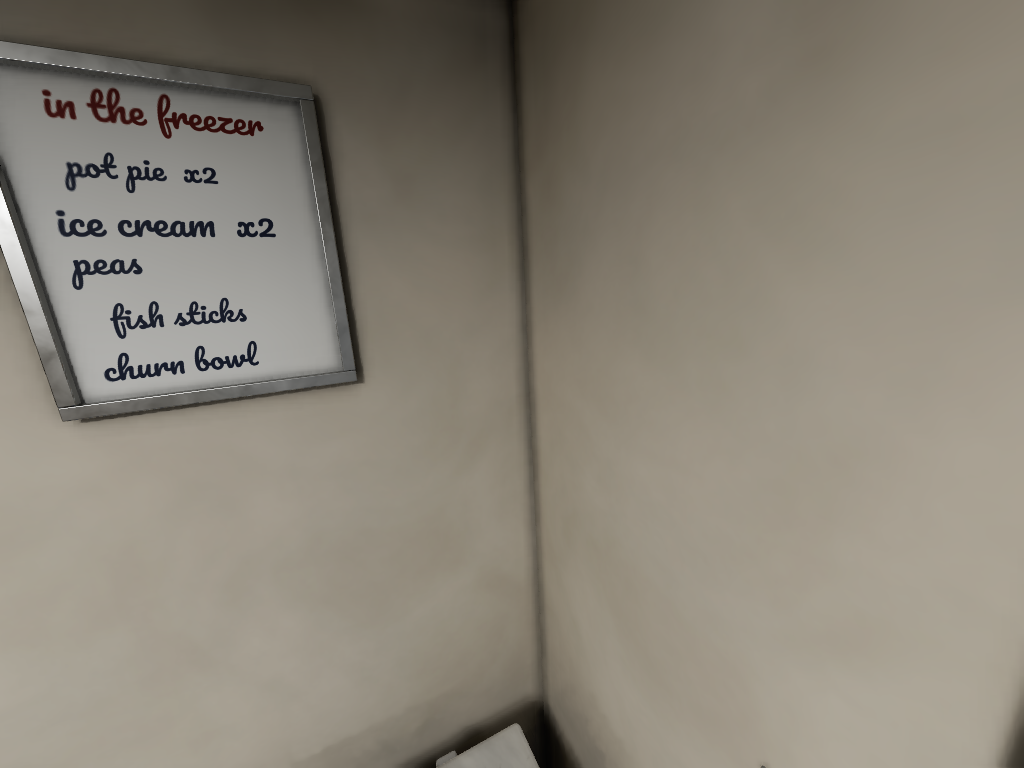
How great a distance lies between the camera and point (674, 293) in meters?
0.518

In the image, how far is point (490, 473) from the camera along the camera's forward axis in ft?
3.134

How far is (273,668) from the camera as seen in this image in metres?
0.818

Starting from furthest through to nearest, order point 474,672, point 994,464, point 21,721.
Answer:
point 474,672, point 21,721, point 994,464

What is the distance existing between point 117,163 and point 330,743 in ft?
4.036

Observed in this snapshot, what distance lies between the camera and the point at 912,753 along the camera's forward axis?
0.356m

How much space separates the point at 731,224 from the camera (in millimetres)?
434

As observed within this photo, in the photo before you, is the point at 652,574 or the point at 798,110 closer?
the point at 798,110

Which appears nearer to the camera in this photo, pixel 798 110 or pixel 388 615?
pixel 798 110

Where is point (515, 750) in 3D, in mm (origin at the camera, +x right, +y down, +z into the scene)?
(8, 842, 886)

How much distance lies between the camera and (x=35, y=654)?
643mm

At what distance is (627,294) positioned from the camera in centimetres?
59.8

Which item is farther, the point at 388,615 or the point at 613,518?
the point at 388,615

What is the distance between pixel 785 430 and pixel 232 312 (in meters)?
0.826

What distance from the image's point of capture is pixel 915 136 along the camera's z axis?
0.294 meters

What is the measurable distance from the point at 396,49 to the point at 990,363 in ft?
2.985

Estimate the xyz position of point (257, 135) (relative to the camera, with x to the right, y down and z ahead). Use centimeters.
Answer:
(-41.3, -40.3, 62.6)

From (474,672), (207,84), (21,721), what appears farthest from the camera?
(474,672)

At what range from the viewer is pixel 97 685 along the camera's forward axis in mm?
689

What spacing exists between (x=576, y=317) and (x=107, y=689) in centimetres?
109.0

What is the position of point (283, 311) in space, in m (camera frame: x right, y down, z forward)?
(-0.408, -0.130, 0.689)

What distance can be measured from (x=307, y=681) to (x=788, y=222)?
1195 mm

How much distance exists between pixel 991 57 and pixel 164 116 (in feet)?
3.002
